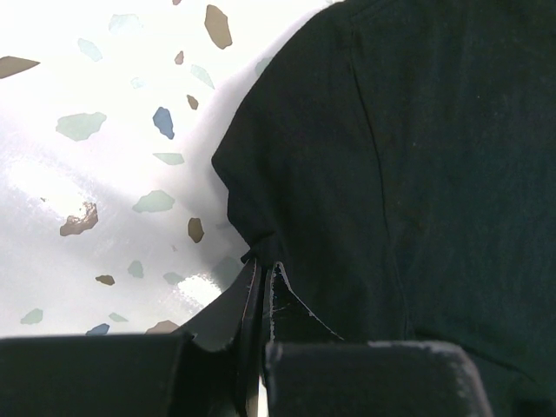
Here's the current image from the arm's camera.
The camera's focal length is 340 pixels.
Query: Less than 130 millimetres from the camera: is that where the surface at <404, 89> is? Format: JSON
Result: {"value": false}
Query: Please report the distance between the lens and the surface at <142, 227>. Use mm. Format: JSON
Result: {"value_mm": 173}
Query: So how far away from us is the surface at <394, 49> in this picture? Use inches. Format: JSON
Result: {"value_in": 8.0}
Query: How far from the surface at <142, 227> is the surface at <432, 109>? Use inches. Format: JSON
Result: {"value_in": 7.5}
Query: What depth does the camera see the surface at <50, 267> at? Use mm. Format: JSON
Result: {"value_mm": 162}
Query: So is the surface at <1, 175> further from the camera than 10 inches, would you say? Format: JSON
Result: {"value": false}
